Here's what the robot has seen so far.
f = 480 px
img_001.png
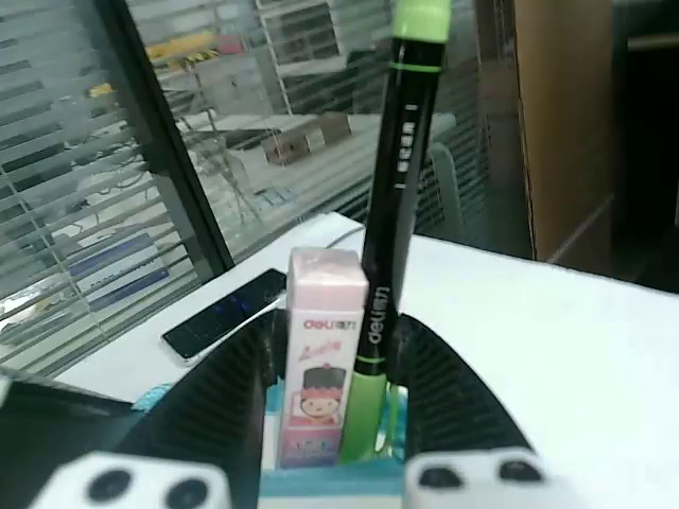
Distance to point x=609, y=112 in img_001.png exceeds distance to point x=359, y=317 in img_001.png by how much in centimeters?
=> 128.0 cm
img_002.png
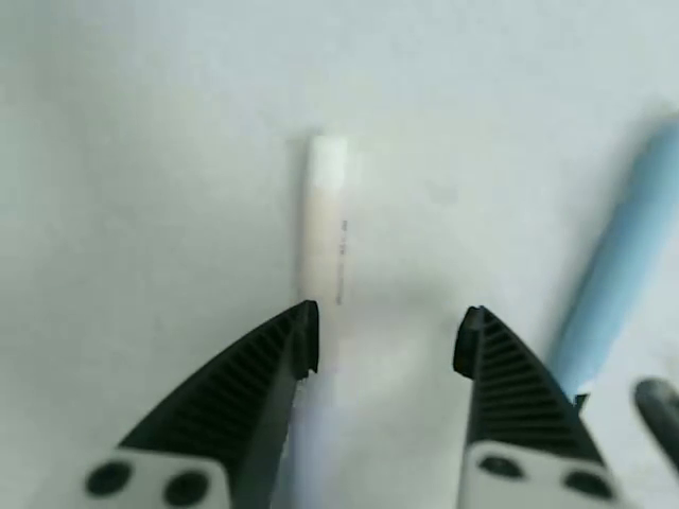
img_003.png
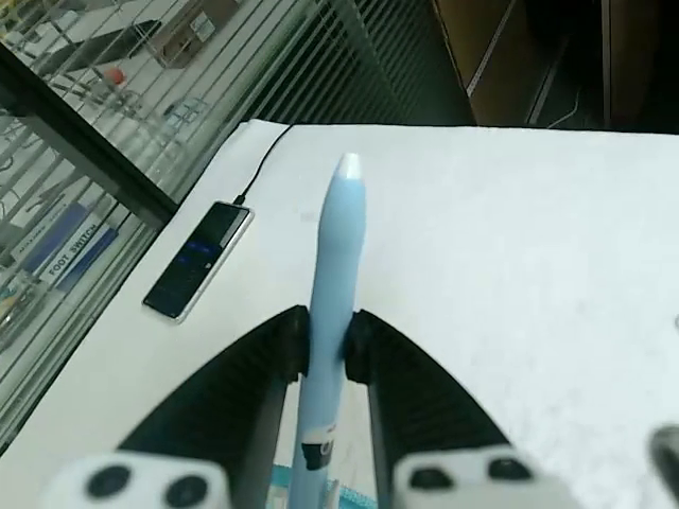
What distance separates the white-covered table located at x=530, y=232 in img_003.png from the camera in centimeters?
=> 43.8 cm
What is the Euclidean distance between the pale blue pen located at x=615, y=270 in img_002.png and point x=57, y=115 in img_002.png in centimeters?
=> 18.2 cm
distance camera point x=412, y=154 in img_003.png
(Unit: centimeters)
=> 56.4 cm
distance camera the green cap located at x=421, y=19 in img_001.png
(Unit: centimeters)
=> 10.2 cm
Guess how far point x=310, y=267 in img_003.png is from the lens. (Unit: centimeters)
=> 53.0 cm
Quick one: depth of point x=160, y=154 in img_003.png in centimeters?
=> 75.5 cm
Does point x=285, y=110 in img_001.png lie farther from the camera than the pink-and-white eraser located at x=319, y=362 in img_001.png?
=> Yes
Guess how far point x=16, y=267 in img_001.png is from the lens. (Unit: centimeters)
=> 60.0 cm
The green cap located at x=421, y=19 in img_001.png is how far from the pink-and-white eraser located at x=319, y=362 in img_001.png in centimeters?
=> 8.7 cm
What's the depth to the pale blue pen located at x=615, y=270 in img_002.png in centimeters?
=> 14.0 cm
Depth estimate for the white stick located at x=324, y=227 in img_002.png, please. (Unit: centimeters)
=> 15.2 cm
